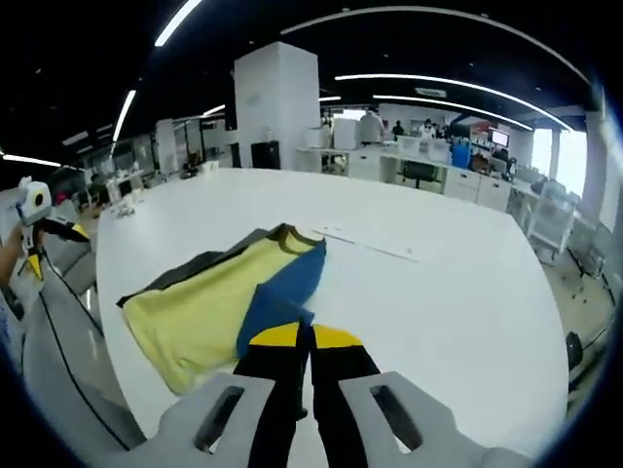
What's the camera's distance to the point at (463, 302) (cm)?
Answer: 28.5 centimetres
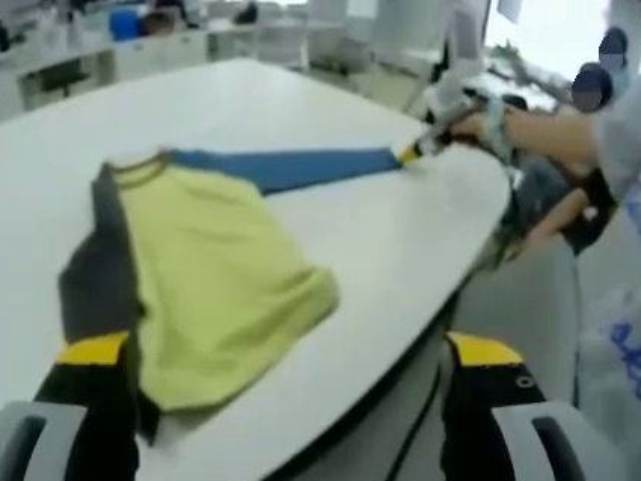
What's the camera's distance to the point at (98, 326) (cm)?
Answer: 26.9 centimetres
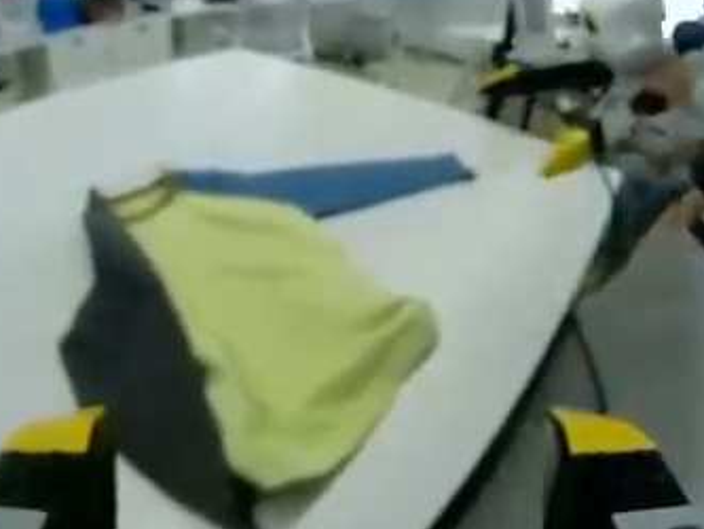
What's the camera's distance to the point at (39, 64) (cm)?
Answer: 186.2 centimetres
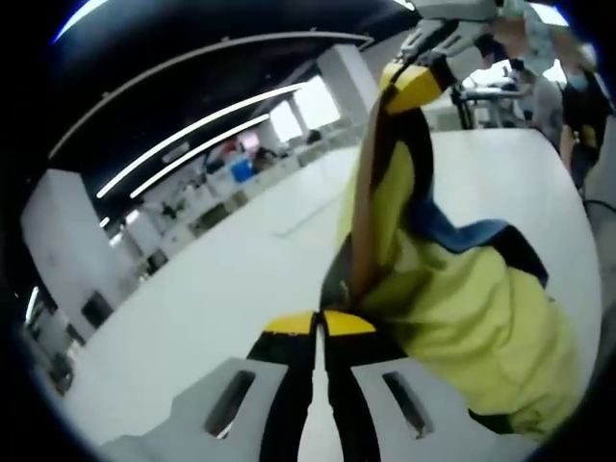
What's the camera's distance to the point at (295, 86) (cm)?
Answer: 492.3 centimetres
